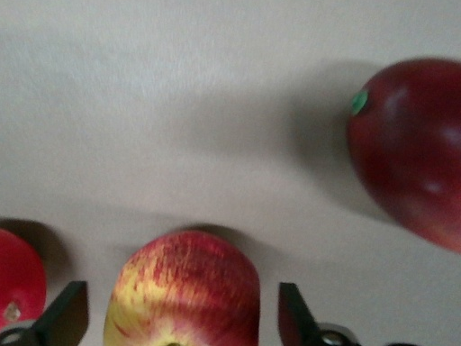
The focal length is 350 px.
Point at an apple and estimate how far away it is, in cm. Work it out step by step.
Pixel: (182, 317)
Opposite edges: (108, 307), (258, 307)
Size in the image = 258 - 108 = 150 px
True size ~ 5.7 cm
Depth = focal length * true size / size in the image = 350 * 5.7 / 150 = 13.3 cm
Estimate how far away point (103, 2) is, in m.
0.167
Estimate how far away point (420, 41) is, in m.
0.150
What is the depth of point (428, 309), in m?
0.173
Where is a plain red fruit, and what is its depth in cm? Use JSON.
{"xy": [419, 127], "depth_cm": 11.3}
